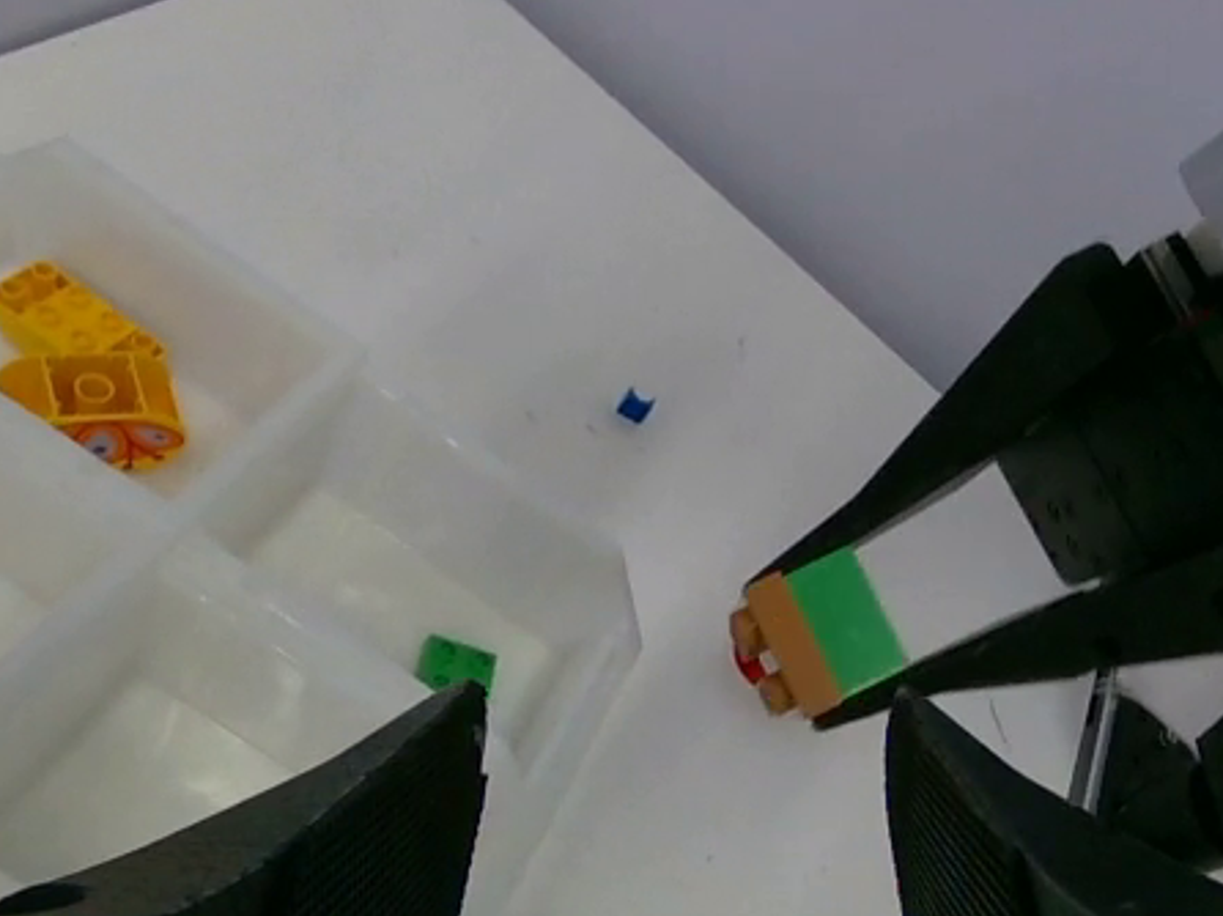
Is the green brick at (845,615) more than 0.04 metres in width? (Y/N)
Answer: N
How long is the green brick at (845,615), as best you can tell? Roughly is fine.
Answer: 0.03 metres
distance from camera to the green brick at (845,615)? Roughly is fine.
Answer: 0.25 metres
